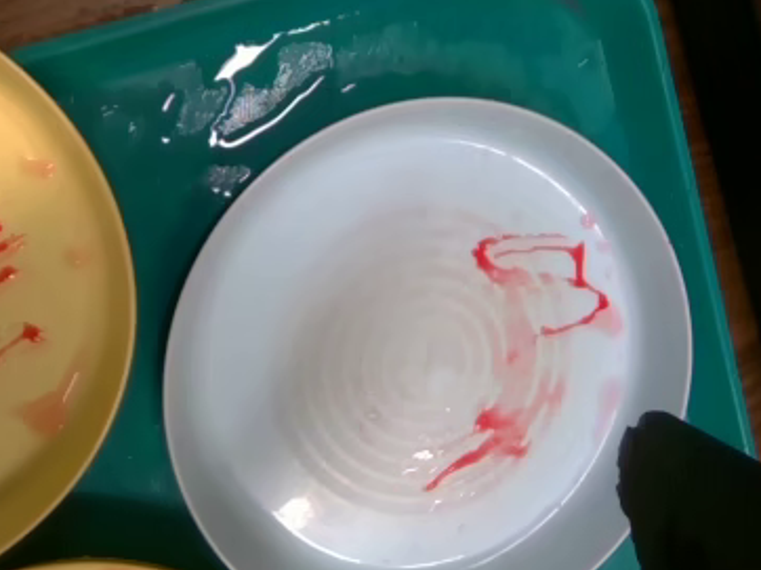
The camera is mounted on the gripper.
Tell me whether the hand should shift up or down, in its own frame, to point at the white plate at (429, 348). Move down.
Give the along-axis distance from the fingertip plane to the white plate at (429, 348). 12.5 centimetres in the pointing direction.
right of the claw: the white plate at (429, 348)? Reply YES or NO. YES
